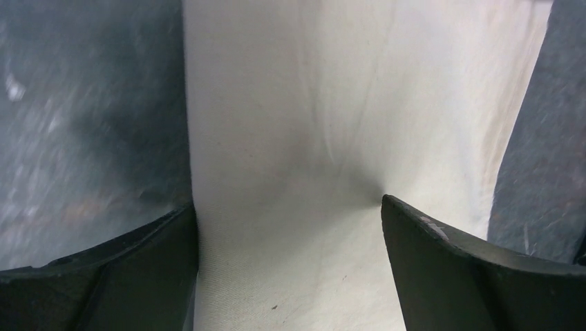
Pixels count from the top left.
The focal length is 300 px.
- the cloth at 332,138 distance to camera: 16.2 centimeters
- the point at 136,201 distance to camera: 14.6 centimeters
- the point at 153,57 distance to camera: 13.4 centimeters
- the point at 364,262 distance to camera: 17.8 centimeters
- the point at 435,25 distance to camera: 18.6 centimeters
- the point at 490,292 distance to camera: 6.5 centimeters
